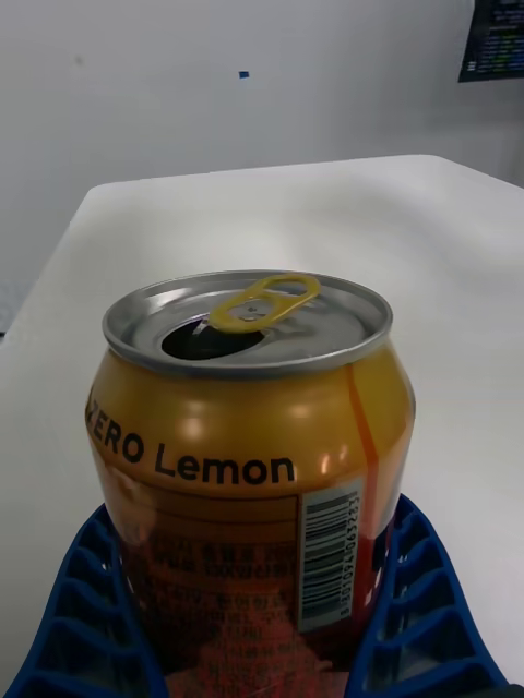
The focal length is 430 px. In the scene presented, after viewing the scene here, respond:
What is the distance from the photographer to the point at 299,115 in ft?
4.974

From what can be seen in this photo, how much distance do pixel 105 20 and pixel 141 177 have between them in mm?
456

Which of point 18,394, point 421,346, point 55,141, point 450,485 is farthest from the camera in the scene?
point 55,141

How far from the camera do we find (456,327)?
12.57 inches

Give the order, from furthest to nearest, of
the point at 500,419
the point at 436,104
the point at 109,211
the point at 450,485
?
the point at 436,104 → the point at 109,211 → the point at 500,419 → the point at 450,485

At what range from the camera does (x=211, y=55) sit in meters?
1.346

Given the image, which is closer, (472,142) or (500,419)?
(500,419)

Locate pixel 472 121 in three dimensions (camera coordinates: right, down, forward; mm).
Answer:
(824, -888, 1628)

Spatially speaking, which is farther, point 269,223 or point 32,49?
point 32,49

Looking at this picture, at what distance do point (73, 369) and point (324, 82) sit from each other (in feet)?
5.073

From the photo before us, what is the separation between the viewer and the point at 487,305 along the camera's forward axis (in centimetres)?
34.3

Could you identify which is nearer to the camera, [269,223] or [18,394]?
[18,394]

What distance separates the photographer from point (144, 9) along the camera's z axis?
1233 millimetres

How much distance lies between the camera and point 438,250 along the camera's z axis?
440 mm

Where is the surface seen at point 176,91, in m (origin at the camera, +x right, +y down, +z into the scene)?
(-0.266, -0.856, 1.390)

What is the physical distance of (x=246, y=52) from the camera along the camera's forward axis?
136.1cm

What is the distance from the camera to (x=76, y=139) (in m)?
1.426

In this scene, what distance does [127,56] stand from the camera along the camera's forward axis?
1300 mm

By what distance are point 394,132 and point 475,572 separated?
1.768 metres

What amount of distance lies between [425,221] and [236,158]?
1.223 meters

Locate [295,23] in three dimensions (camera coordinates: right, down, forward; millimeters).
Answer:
(119, -1040, 1337)

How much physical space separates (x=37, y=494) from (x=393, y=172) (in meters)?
0.697

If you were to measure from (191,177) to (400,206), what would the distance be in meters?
0.371
